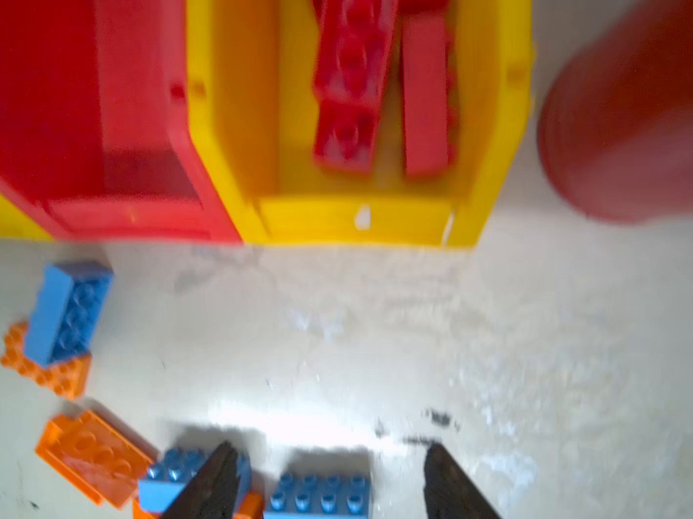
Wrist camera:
Q: Plotting raw top-origin pixel (x, y) centers on a standard y-up chart, which point sits nearer the chart's top, the orange brick at [83, 448] or the blue brick at [70, 300]?
[1] the blue brick
[2] the orange brick
A: [2]
Q: Suppose the image is mirrored so that its top and bottom trade places. Is the blue brick at [70, 300] then on the left or right side?
[1] right
[2] left
A: [2]
